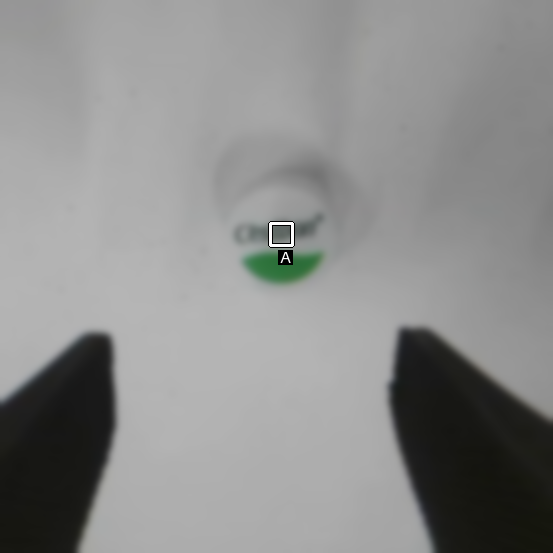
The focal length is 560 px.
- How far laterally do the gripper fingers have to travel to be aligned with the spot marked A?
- 0.7cm to the right
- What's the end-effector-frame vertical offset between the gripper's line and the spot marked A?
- 2.4cm up
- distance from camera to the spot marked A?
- 13.0cm
